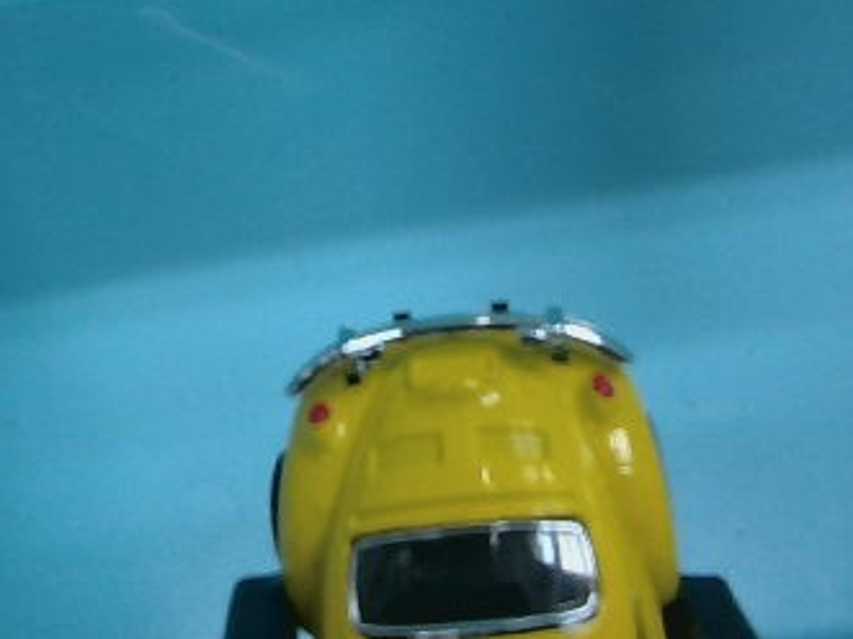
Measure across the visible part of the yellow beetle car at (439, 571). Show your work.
True span ≈ 4.5 cm
Opposite edges: (283, 576), (677, 564)
Span in the image = √((677 − 283)² + (576 − 564)²) = 394 px
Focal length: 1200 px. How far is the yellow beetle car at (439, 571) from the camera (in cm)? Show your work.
Depth = focal length × true span ÷ span in the image = 1200 × 4.5 ÷ 394 = 13.7 cm
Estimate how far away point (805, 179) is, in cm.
21.8
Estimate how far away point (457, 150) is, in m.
0.225
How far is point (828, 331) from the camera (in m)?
0.226
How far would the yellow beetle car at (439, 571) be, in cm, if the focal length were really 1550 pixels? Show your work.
Depth = focal length × true span ÷ span in the image = 1550 × 4.5 ÷ 394 = 17.7 cm
